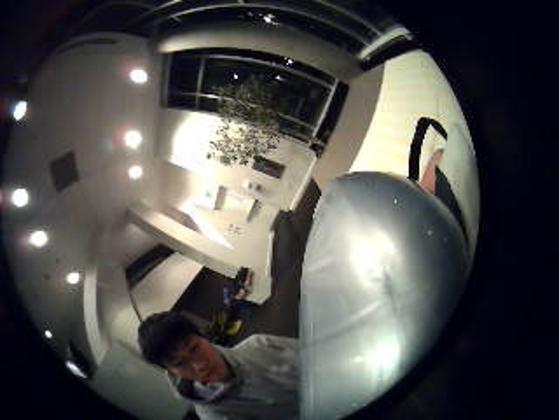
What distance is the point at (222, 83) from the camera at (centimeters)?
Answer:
250.4
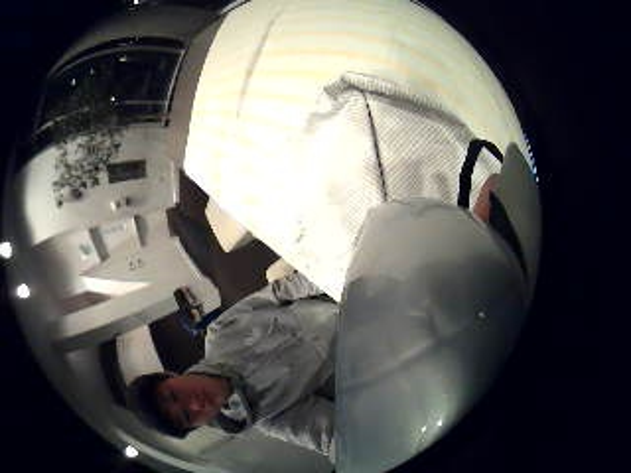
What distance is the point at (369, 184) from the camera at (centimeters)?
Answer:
19.5
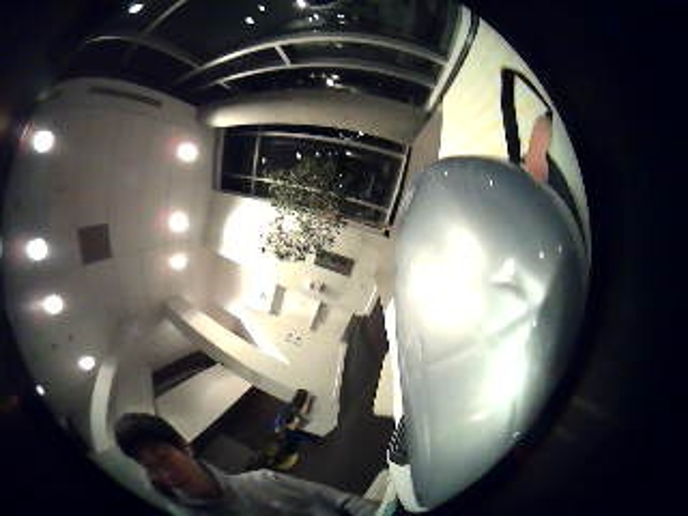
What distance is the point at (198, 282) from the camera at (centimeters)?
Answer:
401.9
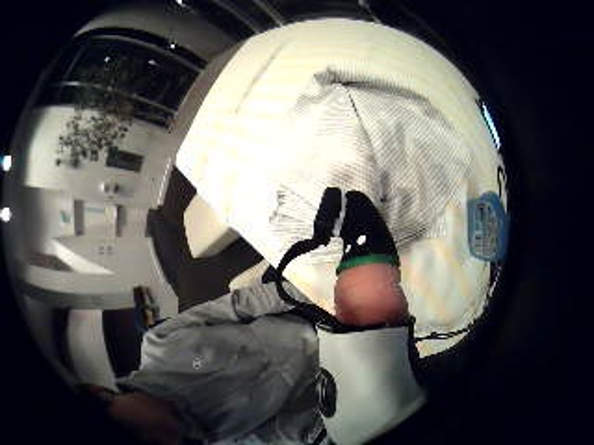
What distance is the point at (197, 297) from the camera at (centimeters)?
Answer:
149.3
